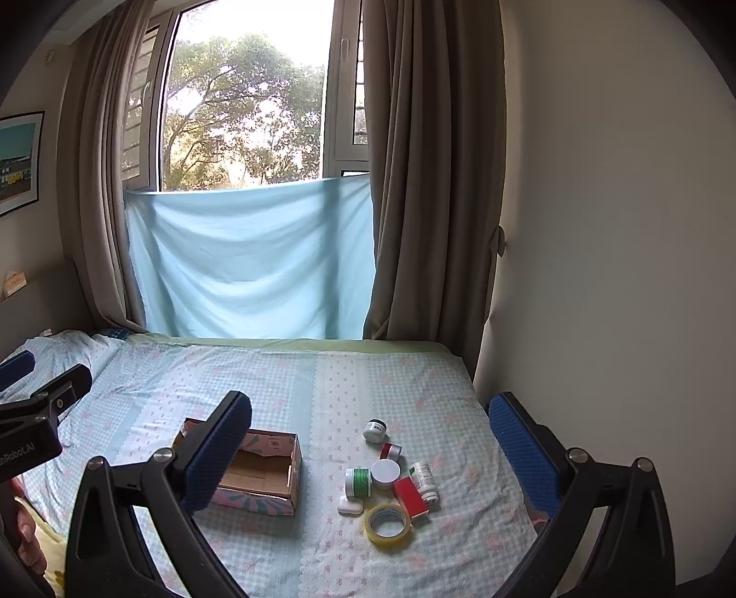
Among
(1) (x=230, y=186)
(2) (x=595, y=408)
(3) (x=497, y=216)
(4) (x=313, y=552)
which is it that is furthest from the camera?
(1) (x=230, y=186)

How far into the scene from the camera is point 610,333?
47.8cm

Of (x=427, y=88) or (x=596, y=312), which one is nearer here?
(x=596, y=312)

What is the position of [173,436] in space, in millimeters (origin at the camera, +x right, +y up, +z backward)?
(-581, -360, -630)

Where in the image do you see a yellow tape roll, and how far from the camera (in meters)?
(388, 523), 0.494 meters

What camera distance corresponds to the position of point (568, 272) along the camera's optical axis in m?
0.626

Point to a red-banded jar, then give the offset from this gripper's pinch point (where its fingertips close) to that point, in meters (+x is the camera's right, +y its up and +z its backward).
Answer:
(391, 452), offset (0.055, -0.300, -0.502)

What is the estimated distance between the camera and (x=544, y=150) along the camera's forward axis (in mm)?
641

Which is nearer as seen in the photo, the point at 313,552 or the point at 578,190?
the point at 313,552

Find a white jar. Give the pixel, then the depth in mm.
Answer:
(375,431), 690 mm

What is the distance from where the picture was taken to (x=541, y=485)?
0.219ft

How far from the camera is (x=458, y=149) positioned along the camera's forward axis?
833 millimetres

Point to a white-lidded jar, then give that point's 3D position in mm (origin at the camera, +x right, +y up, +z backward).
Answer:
[385, 474], at (39, -370, -580)

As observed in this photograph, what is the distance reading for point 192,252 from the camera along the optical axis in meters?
1.127

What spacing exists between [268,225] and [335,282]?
39.6 cm

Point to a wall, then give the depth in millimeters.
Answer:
[598,276], 513 millimeters

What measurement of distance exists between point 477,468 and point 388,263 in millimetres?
731

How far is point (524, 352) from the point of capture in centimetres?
84.0

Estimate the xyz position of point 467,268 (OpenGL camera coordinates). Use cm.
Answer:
(38.4, 18.0, -104.8)

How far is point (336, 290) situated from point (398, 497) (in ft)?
3.061

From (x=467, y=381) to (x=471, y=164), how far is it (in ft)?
2.560

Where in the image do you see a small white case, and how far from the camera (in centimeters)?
(351, 506), 52.5 centimeters

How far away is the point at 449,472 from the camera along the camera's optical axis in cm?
61.1
